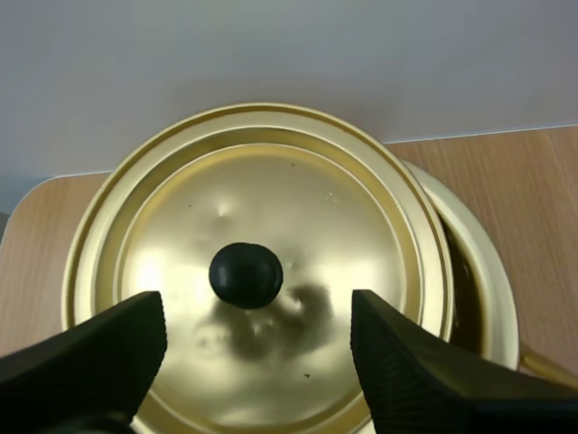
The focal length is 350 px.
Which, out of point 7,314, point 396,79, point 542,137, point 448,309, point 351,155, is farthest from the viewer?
point 7,314

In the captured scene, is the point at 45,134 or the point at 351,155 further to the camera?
the point at 45,134

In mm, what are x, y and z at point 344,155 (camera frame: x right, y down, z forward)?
(23, -28, 162)

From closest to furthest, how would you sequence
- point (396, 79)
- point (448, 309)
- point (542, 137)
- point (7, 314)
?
point (448, 309)
point (396, 79)
point (542, 137)
point (7, 314)

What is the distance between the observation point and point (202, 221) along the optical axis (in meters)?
0.172

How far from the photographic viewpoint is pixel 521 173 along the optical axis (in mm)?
218

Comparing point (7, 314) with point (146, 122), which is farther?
point (7, 314)

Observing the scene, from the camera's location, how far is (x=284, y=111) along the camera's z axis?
0.553 feet

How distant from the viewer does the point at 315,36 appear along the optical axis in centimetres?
15.7

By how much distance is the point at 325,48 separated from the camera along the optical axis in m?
0.164

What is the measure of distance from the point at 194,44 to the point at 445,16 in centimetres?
11.1

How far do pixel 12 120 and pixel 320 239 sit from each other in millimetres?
215

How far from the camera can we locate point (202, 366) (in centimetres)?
15.2

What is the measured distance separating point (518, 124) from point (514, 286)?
103 mm

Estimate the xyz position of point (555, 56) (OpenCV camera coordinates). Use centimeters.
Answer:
(12.5, -7.7, 16.7)

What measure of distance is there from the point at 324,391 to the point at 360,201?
0.081 metres

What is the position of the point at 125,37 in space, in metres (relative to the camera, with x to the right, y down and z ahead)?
(-0.077, -0.081, 0.157)

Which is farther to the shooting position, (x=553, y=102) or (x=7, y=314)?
(x=7, y=314)

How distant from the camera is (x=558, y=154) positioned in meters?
0.216

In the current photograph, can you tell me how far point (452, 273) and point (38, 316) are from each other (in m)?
0.302

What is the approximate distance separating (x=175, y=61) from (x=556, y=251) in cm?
23.2

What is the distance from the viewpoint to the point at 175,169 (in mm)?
178

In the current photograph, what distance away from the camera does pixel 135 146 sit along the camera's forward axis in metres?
0.258
